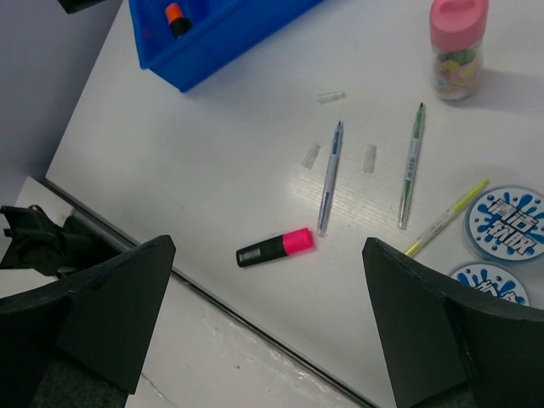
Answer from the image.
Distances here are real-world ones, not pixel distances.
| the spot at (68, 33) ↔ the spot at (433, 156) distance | 74.7 centimetres |
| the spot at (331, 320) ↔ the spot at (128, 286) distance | 30.7 centimetres |
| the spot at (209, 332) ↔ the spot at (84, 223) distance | 32.8 centimetres |
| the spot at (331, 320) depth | 37.4 centimetres |
